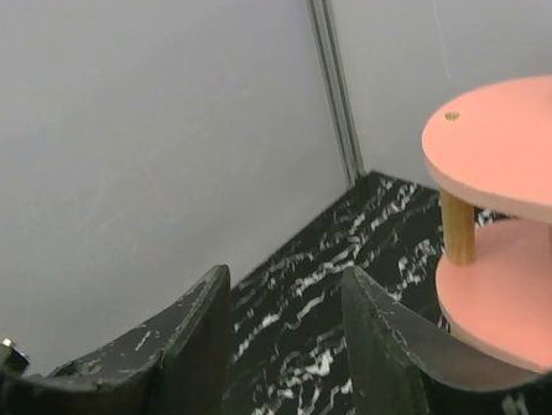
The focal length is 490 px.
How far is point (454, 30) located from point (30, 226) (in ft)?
2.12

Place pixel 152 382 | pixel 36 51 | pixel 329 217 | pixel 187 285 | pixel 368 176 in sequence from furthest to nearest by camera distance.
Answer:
pixel 368 176 > pixel 329 217 > pixel 187 285 > pixel 36 51 > pixel 152 382

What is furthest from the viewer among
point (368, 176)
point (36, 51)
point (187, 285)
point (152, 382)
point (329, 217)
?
point (368, 176)

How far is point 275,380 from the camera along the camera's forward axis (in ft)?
2.21

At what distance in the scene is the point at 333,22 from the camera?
847 mm

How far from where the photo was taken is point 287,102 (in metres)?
0.87

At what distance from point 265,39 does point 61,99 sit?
33.9cm

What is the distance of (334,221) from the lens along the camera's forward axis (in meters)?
0.92

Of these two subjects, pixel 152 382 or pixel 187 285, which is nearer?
pixel 152 382

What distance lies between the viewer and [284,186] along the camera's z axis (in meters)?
0.92

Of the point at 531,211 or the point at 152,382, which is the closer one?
the point at 152,382

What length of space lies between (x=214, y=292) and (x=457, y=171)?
10.91 inches

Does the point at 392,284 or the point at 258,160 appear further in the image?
the point at 258,160

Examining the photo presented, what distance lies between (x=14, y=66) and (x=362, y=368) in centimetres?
61.1

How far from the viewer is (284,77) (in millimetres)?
846

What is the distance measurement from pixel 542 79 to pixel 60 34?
0.54 m

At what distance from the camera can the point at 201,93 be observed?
0.75 metres

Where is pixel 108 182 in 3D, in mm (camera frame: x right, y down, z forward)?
(-238, -35, 694)

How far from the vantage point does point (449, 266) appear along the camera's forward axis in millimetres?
496

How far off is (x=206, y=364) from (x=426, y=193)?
33.97 inches

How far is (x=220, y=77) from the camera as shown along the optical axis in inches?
30.01

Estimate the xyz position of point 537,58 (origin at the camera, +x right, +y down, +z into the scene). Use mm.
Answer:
(346, -196, 629)

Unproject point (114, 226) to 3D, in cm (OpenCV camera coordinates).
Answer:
(-23.8, 2.7, 71.9)
